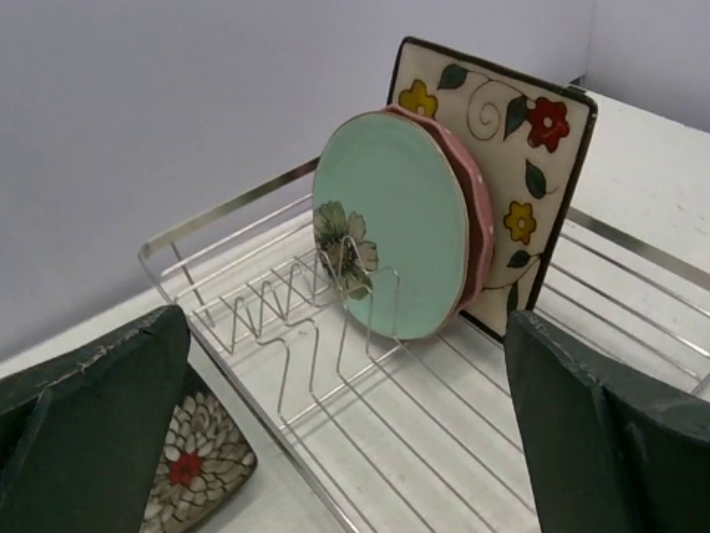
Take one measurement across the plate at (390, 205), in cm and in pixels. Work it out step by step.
Real size: about 19.2 cm
Opposite edges: (391, 114), (391, 335)
Size in pixels = 335 - 114 = 221 px
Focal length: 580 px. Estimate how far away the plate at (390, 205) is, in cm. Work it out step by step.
Distance = focal length * real size / size in pixels = 580 * 19.2 / 221 = 50.4 cm
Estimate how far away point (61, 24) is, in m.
0.469
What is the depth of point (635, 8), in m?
0.808
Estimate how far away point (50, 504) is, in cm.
8.7
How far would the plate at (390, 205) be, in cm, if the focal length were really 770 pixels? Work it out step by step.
Distance = focal length * real size / size in pixels = 770 * 19.2 / 221 = 66.9 cm
